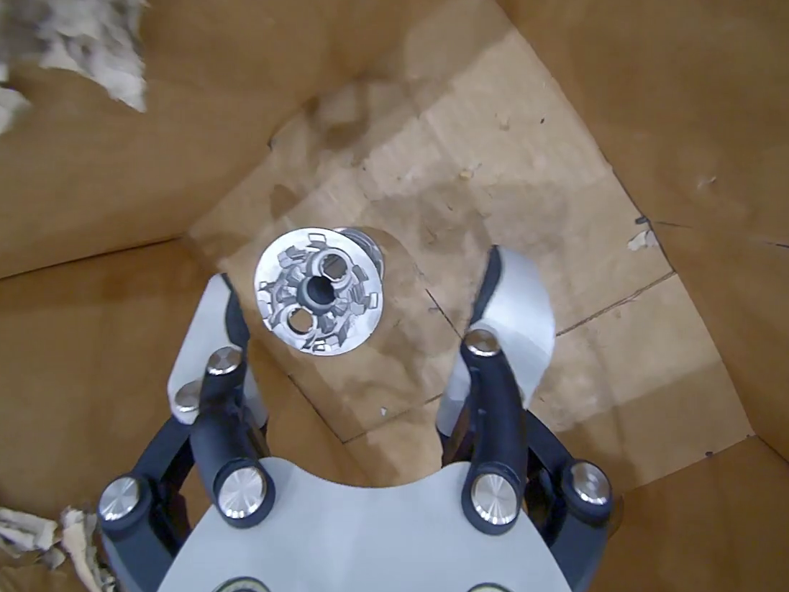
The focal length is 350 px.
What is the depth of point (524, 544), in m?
0.052
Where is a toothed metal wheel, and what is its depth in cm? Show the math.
Pixel: (316, 279)
Edges: (255, 291), (382, 291)
Span in pixels = 382 - 255 = 127 px
Physical span ≈ 5.7 cm
Distance from the camera = focal length × physical span / span in pixels = 350 × 5.7 / 127 = 15.7 cm
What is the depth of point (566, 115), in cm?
16.5
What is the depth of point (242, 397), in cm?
8.0
